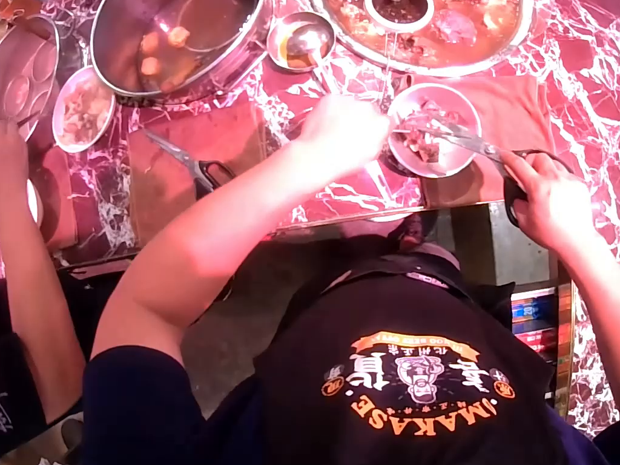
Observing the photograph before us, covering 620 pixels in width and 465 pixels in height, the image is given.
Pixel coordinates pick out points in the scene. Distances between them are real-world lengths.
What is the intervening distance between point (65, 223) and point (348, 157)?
0.670 meters

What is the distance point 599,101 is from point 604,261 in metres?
0.460

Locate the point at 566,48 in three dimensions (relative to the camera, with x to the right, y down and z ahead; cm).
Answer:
(50.2, -38.8, 55.2)

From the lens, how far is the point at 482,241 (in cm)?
135.7

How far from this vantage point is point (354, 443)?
0.737 feet

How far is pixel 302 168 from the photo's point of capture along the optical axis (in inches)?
14.22

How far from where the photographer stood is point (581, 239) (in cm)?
33.2

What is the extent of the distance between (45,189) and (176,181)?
372mm

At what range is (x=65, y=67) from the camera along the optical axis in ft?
2.012

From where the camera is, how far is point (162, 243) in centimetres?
33.7

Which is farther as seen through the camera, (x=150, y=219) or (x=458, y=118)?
(x=150, y=219)

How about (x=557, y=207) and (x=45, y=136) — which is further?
(x=45, y=136)

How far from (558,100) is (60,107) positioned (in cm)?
100.5

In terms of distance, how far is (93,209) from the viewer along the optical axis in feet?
2.254

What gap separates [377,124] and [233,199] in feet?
0.539

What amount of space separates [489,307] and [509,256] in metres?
0.841

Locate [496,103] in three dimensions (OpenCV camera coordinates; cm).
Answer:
(32.6, -23.8, 57.6)

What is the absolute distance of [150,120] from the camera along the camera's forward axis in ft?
2.166

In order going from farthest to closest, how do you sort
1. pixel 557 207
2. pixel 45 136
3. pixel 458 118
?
pixel 45 136 → pixel 458 118 → pixel 557 207

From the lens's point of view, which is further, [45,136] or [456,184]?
[45,136]

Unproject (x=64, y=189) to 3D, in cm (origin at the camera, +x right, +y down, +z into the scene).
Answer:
(-55.2, -10.2, 69.5)

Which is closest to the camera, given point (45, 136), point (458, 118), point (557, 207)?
point (557, 207)

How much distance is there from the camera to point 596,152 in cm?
55.6
